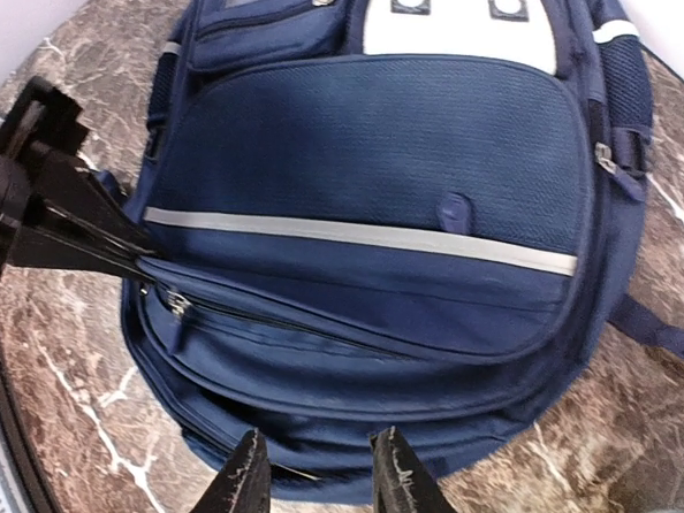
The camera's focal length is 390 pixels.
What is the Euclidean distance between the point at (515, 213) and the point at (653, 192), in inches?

I get 7 in.

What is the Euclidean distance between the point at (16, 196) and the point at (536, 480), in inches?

I get 11 in.

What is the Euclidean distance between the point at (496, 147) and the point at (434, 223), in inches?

I get 2 in.

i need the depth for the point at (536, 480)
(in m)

It's about 0.20 m away.

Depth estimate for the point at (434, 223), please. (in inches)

About 7 in from the camera.

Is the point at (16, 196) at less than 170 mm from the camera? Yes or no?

yes

